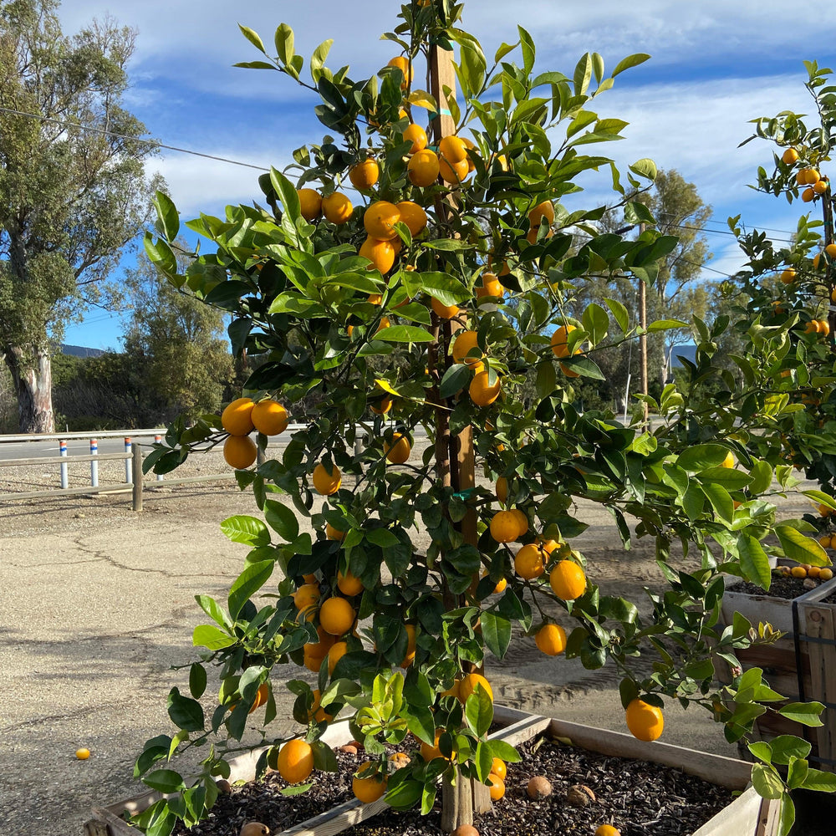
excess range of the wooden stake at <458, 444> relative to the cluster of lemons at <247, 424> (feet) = 1.3
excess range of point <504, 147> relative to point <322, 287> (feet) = 0.9
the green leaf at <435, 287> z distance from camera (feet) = 6.5
